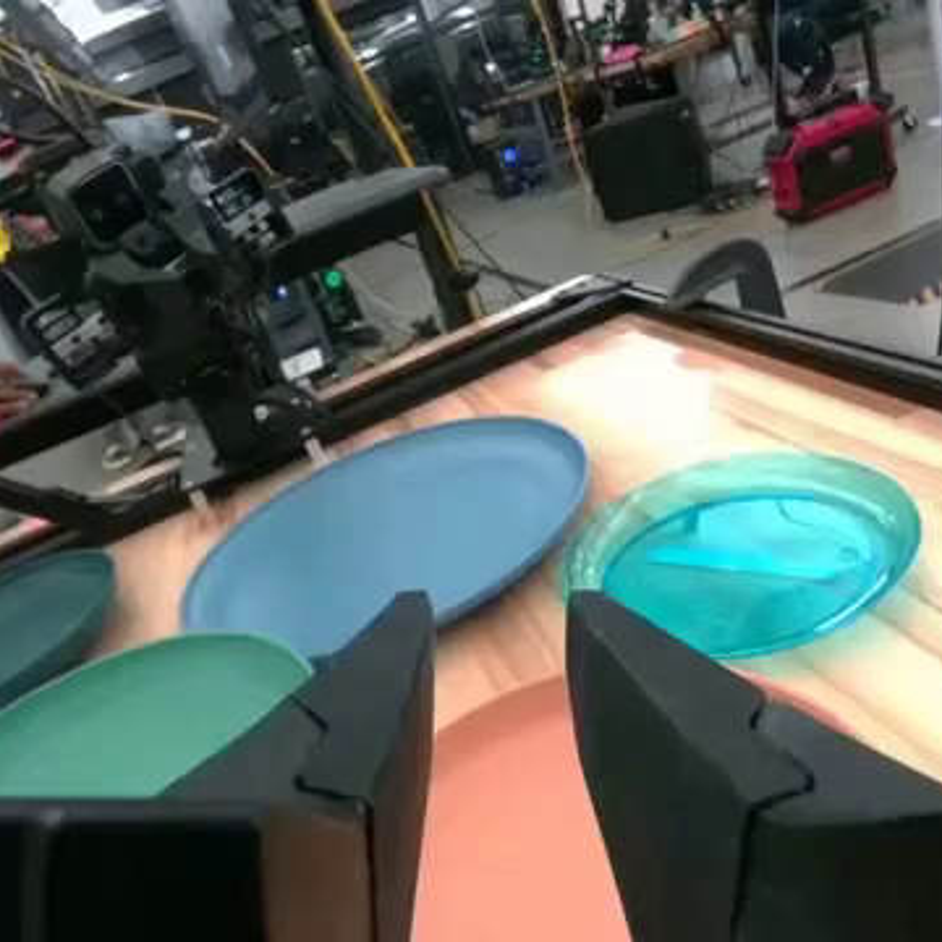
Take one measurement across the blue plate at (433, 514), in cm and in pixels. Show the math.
Real span: about 25.6 cm
Edge pixels: (181, 611), (588, 475)
Span in the image = sqrt((588 - 181)^2 + (611 - 475)^2) = 429 px
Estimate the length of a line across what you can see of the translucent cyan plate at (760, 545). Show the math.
Real span: about 14.3 cm
Edge pixels: (596, 588), (918, 519)
Span in the image = sqrt((918 - 596)^2 + (588 - 519)^2) = 329 px
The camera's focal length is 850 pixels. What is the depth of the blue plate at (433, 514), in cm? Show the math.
Distance = focal length * real span / span in the image = 850 * 25.6 / 429 = 50.7 cm
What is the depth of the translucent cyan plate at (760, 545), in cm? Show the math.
Distance = focal length * real span / span in the image = 850 * 14.3 / 329 = 36.9 cm
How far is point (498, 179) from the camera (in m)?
5.373
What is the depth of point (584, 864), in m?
0.278
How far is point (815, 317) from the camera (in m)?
2.629
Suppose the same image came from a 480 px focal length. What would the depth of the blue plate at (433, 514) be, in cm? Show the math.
Distance = focal length * real span / span in the image = 480 * 25.6 / 429 = 28.6 cm
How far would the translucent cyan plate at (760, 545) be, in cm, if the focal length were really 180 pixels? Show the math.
Distance = focal length * real span / span in the image = 180 * 14.3 / 329 = 7.8 cm
